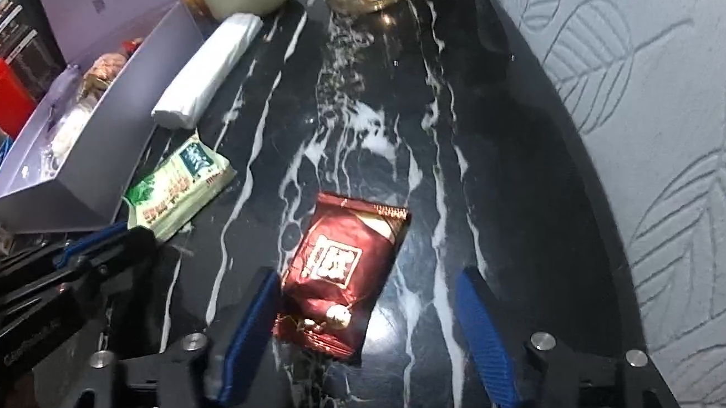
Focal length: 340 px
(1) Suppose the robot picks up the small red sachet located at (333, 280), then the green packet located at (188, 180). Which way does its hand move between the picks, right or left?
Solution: Left
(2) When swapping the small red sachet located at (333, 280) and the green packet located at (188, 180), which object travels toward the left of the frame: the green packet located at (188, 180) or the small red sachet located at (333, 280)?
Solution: The small red sachet
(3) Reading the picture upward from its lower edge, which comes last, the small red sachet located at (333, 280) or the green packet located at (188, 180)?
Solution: The green packet
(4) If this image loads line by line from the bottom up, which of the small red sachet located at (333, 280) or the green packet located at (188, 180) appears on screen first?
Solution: The small red sachet
